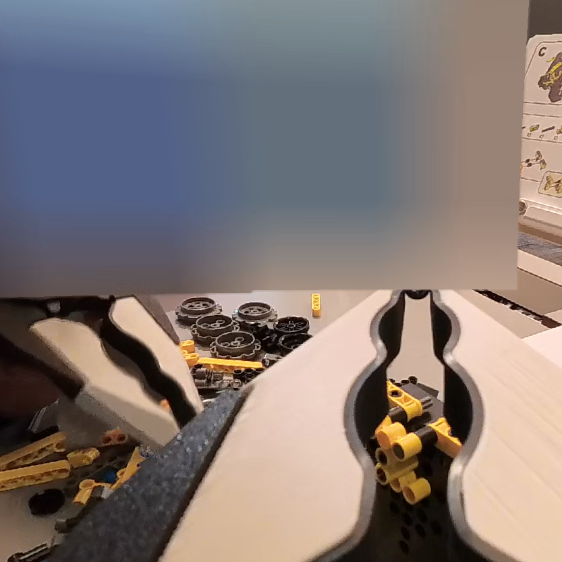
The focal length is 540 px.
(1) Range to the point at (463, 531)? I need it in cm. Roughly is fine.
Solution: It's about 6 cm away.
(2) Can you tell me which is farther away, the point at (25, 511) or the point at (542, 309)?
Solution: I'd go with the point at (542, 309).
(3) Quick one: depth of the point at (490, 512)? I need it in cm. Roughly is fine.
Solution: Estimated at 7 cm.
